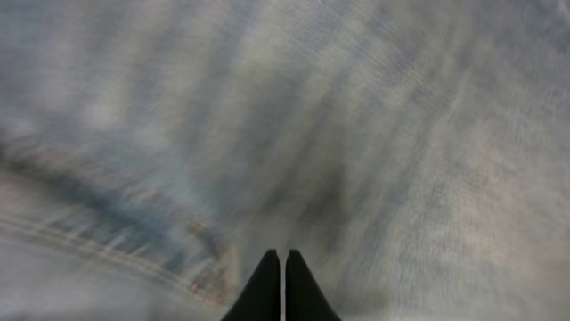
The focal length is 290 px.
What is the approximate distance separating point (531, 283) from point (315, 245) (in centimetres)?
17.9

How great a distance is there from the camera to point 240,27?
0.380ft

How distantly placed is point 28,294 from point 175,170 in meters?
0.09

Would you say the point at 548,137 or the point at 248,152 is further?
the point at 548,137

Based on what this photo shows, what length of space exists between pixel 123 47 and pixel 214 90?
1.43 inches

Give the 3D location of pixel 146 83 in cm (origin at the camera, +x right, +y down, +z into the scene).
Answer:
(-5.5, -3.1, 11.3)

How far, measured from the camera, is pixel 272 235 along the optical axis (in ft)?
0.48

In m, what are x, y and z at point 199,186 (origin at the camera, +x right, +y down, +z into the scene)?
(-0.039, 0.011, 0.130)

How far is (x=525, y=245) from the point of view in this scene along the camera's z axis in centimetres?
19.6

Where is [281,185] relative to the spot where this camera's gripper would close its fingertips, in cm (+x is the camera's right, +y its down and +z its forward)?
(-0.1, -2.2, 4.4)

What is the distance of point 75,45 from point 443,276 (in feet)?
0.75

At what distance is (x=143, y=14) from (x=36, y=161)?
0.233ft

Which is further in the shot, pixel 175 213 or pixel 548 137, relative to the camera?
pixel 548 137

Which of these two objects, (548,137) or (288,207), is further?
(548,137)

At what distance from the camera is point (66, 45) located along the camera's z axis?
104mm

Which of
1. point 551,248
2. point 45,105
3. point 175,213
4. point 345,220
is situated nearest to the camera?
point 45,105

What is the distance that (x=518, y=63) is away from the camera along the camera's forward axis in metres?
0.15

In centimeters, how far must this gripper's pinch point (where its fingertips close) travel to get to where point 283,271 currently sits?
5.8

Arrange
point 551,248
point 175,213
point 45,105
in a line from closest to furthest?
point 45,105 < point 175,213 < point 551,248

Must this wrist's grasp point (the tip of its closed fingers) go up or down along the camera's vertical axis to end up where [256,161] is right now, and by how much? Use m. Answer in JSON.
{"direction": "up", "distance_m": 0.033}

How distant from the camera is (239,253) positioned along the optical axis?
14.5cm

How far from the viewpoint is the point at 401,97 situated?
0.14 m

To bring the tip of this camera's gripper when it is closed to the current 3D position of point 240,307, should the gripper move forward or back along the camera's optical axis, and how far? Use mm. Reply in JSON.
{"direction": "back", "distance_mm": 35}

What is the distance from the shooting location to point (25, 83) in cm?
10.4

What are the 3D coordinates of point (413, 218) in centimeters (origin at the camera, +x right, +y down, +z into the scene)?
(7.4, 3.3, 16.5)

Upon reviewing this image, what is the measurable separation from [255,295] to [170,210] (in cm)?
8.0

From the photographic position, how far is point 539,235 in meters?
0.20
